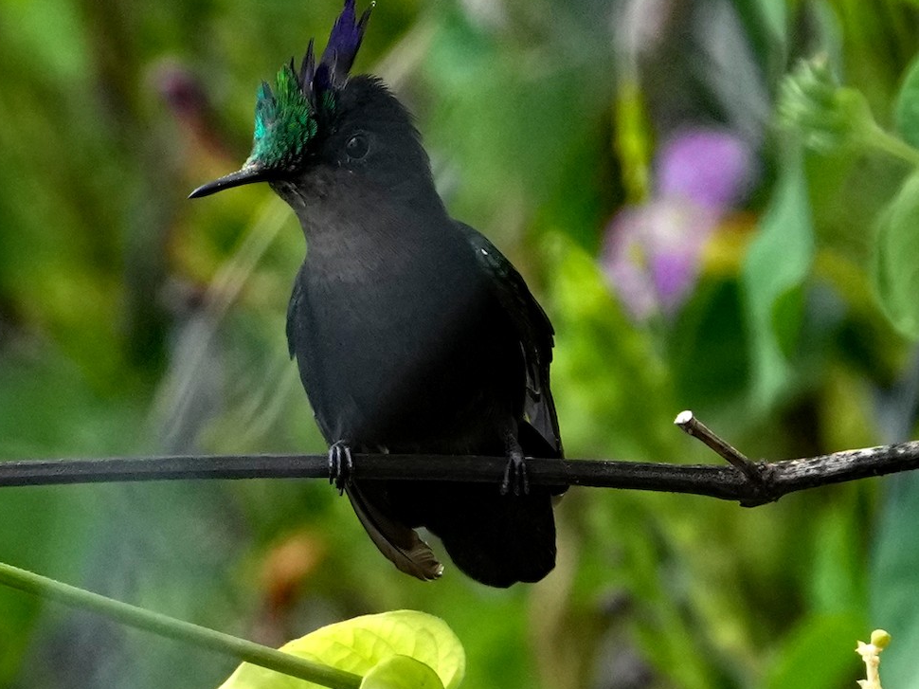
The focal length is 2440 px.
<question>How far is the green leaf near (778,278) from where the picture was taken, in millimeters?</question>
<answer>Around 378 millimeters.</answer>
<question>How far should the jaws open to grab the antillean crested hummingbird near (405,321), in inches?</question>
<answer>That'd be about 1.4 inches.</answer>
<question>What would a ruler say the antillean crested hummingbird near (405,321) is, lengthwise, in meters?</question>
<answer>Around 0.086 meters, longest side.</answer>
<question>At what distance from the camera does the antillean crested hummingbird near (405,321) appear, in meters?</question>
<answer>Depth: 0.368 meters.</answer>
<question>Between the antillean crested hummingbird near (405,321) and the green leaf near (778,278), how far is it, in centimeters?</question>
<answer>I get 5.9 centimeters.</answer>
